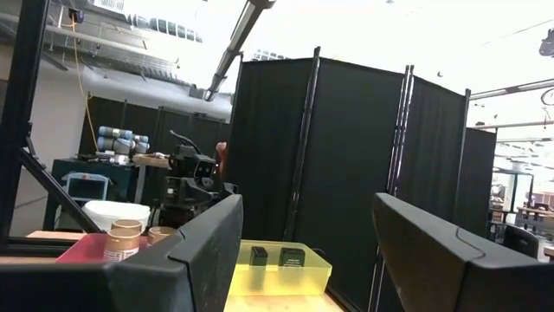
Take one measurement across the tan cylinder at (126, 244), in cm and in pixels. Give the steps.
Actual size ≈ 5.6 cm
Edges: (106, 244), (138, 244)
Size in the image = 138 - 106 = 32 px
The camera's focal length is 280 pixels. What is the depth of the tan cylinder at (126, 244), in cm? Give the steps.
Distance from the camera = focal length × actual size / size in the image = 280 × 5.6 / 32 = 49.0 cm
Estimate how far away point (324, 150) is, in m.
1.525
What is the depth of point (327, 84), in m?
1.509
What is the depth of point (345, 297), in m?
0.626
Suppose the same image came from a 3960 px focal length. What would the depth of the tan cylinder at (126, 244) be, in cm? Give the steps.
Distance from the camera = focal length × actual size / size in the image = 3960 × 5.6 / 32 = 693.0 cm
